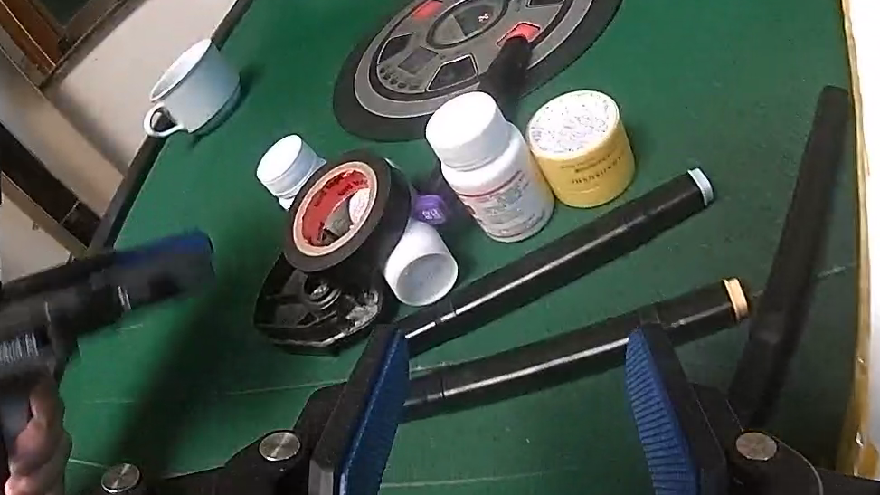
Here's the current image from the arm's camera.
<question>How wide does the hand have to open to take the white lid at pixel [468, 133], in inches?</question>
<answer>My estimate is 1.1 inches.</answer>
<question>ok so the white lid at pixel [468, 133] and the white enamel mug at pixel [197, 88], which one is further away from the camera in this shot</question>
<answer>That would be the white enamel mug.</answer>
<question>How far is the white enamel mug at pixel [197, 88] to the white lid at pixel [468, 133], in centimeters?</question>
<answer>That's roughly 37.8 centimeters.</answer>
